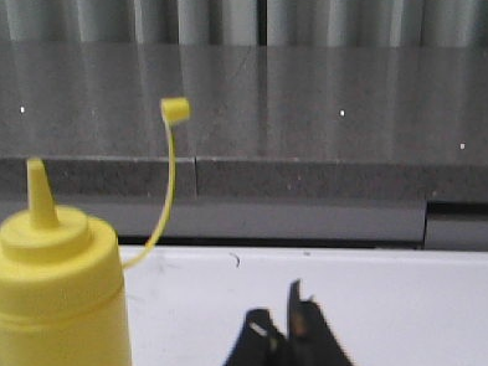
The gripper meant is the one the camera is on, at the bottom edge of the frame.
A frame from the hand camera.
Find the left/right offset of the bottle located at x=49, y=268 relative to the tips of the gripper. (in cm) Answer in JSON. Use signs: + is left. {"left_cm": 9.9}
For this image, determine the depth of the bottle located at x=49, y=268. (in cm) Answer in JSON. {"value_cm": 26.0}
